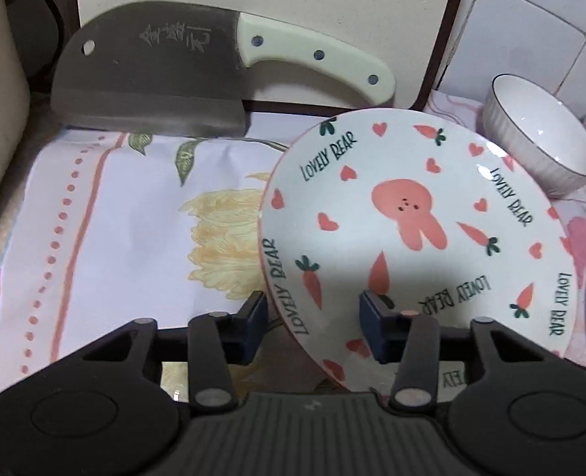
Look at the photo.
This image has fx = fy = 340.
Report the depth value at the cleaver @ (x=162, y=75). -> I'd estimate 19.1 cm.
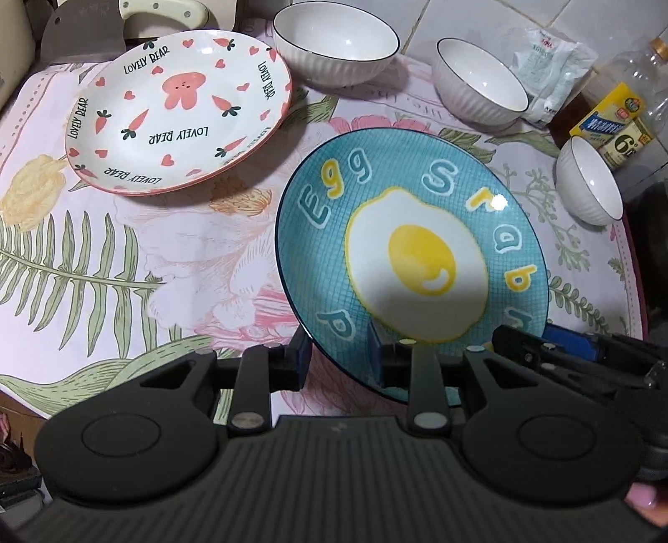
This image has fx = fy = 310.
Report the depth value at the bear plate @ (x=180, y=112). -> I'd estimate 22.0 cm.
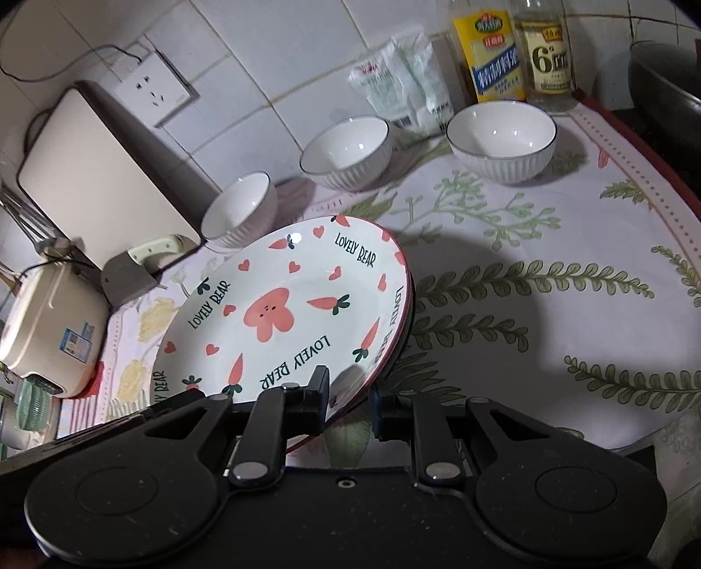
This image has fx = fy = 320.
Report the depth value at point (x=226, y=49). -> I'd estimate 29.5 cm.
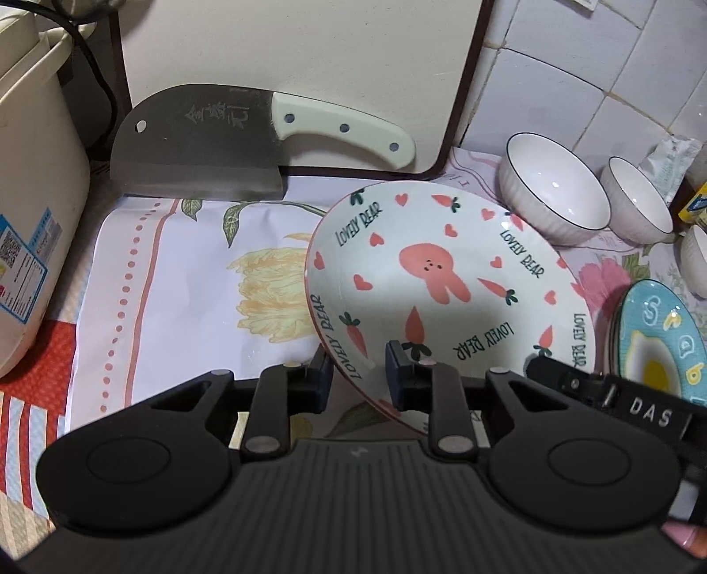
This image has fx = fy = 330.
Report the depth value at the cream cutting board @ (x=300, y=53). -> I'd estimate 18.6 cm.
